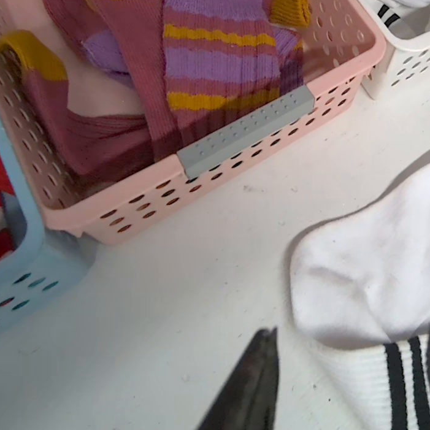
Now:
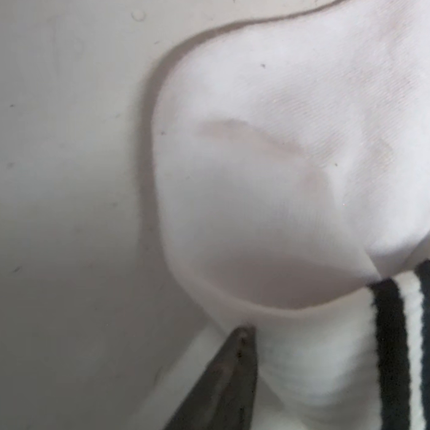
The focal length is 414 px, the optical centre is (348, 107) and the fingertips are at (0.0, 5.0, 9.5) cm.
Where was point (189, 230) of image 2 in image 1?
[306, 318]
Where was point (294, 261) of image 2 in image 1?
[352, 335]
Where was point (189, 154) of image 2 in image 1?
[304, 283]
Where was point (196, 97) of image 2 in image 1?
[307, 257]
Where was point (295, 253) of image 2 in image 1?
[352, 330]
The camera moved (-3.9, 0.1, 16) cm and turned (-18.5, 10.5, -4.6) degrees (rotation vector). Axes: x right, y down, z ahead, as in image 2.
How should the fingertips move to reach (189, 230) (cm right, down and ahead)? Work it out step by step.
In image 1: (306, 318)
Lens distortion: small, but non-square pixels can throw off triangulation
Depth: about 10.6 cm
Right of the camera: about -4.1 cm
Down from the camera: about 2.9 cm
Offset = (right, down, depth) - fingertips = (-4.1, 2.9, 10.6) - (0.0, 5.0, 9.5) = (-4.1, -2.1, 1.1) cm
Between the fingers? no
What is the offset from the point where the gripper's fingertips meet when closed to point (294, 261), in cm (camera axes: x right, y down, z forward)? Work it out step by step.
In image 1: (352, 335)
Lens distortion: small, but non-square pixels can throw off triangulation
Depth: about 11.0 cm
Right of the camera: about -1.4 cm
Down from the camera: about 3.8 cm
Offset = (right, down, depth) - fingertips = (-1.4, 3.8, 11.0) - (0.0, 5.0, 9.5) = (-1.4, -1.2, 1.5) cm
Between the fingers? no
